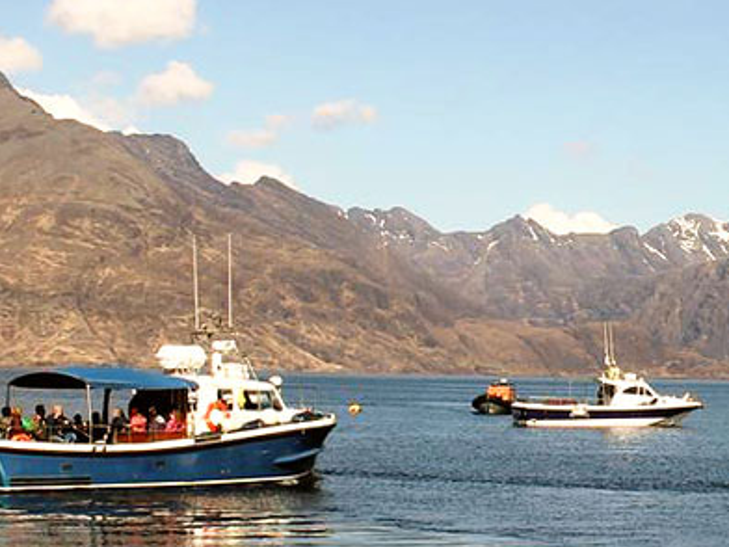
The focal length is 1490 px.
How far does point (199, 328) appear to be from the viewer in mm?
61695

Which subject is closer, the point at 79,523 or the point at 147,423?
the point at 79,523

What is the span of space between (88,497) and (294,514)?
813 centimetres

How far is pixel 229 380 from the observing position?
200 ft

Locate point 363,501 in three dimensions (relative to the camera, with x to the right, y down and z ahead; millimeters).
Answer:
(-37, 9250, 59947)

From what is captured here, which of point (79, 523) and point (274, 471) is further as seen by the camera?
point (274, 471)

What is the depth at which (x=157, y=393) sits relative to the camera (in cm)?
5970

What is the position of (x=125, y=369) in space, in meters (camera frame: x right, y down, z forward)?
(-9.59, 3.85, 59.31)

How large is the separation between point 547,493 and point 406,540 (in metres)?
22.5

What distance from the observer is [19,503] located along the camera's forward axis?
54126 mm

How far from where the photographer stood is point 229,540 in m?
44.0

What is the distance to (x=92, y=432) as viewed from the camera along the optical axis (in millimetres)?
55510

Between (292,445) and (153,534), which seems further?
(292,445)

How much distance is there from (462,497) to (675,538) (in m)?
16.0

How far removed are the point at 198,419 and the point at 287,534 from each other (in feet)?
47.7

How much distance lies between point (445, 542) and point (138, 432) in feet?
57.0

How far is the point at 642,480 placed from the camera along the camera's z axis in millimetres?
76259

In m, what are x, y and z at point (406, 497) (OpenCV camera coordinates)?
(1.77, 9.47, 62.42)

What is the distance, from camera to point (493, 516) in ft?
179

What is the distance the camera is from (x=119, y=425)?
58.3m

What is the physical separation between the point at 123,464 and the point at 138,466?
0.65 m
